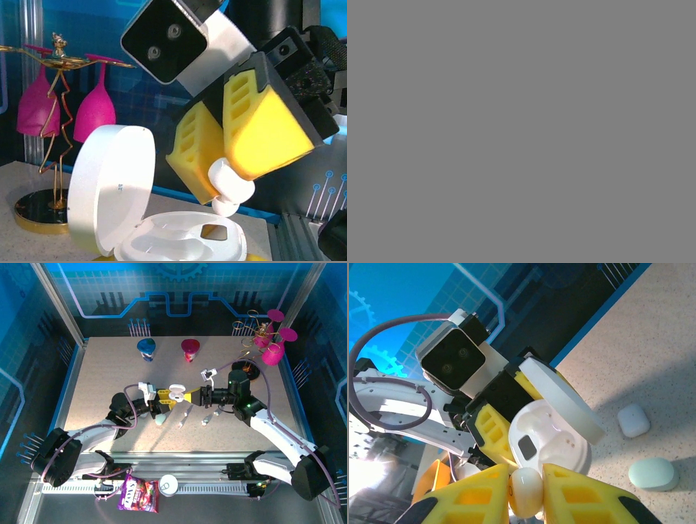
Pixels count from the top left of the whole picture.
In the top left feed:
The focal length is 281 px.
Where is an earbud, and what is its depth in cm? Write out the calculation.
Location: (232, 189)
Endpoints: (208, 175), (241, 202)
Size in the image = √((241 − 208)² + (202 − 175)²) = 43 px
Physical size ≈ 1.8 cm
Distance from the camera = focal length × physical size / size in the image = 281 × 1.8 / 43 = 11.8 cm
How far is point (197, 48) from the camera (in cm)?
16.6
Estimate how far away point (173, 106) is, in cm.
71.3
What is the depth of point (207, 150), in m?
0.14
